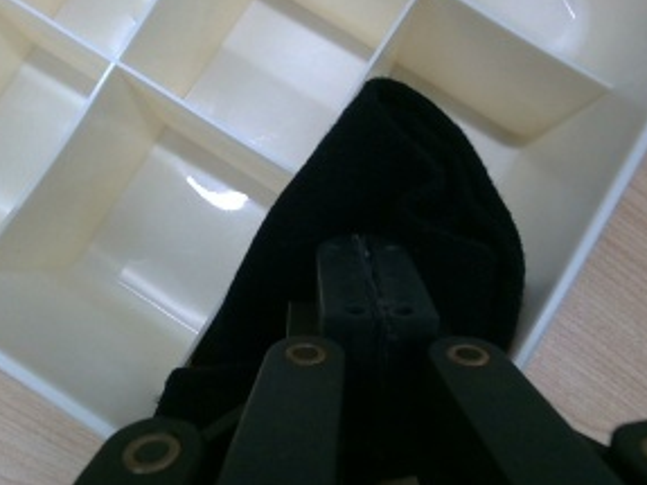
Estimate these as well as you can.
- Depth check: is the spot at pixel (140, 100) in front of the spot at pixel (368, 53) from the camera's point of view? (Y/N)
- Y.
- depth of the spot at pixel (149, 237)
- 16.9 centimeters.
- what depth is the spot at pixel (645, 366) at
- 17.2 centimeters.
- depth from camera for the spot at pixel (61, 438)
- 16.4 centimeters.
- So how far is the spot at pixel (645, 395) from the spot at pixel (140, 100)?
- 19.4 centimeters.
